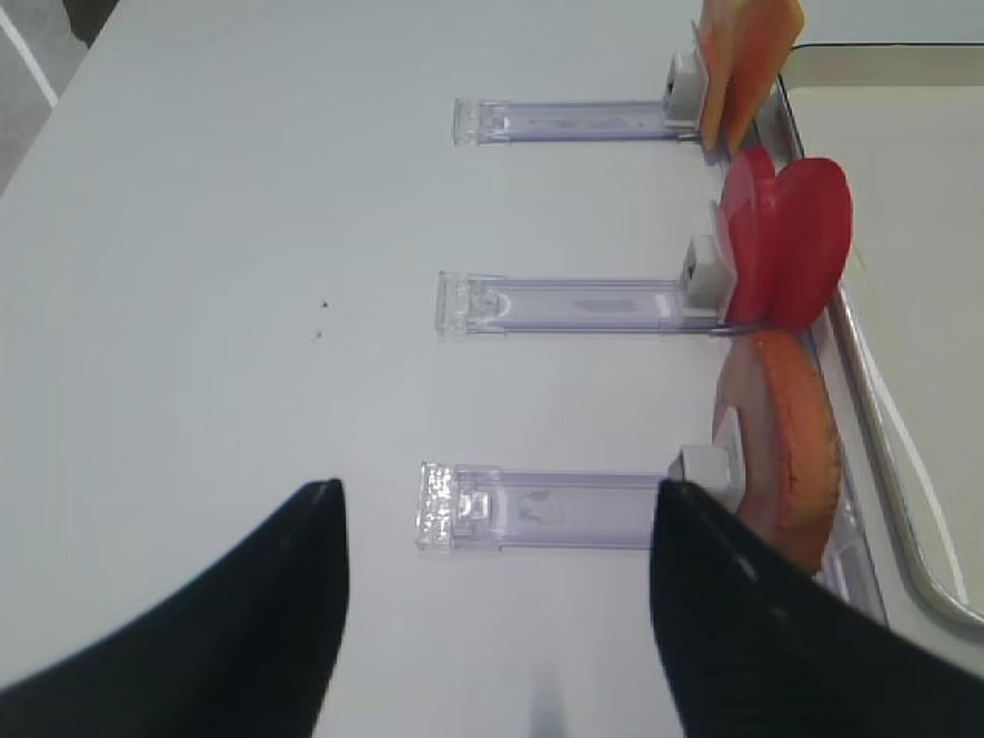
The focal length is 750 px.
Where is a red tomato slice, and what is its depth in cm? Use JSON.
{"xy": [815, 196], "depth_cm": 32.9}
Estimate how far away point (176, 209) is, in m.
0.45
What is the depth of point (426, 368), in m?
0.38
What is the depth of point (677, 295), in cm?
39.5
